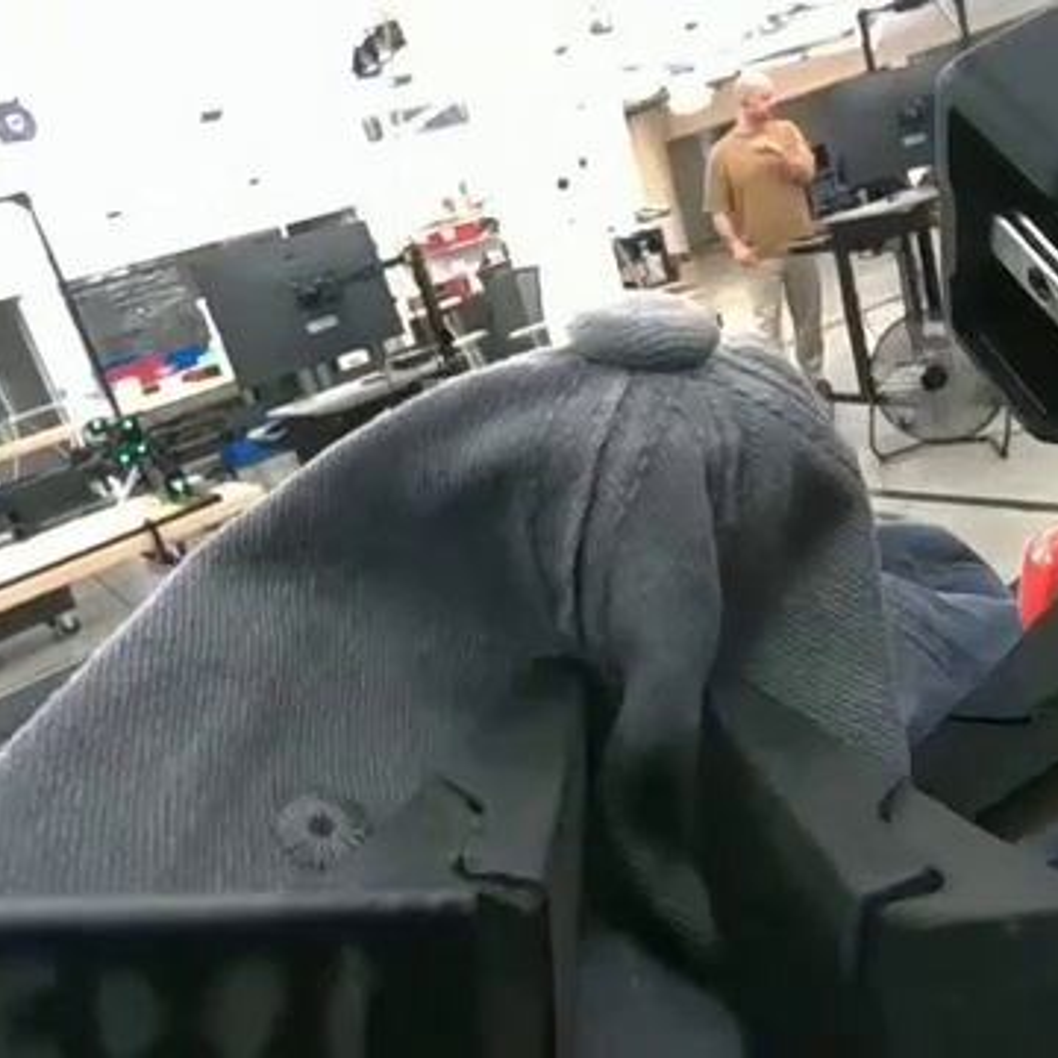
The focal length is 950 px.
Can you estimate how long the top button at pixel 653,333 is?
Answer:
1.6 centimeters
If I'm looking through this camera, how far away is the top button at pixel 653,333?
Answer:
10.2 centimeters
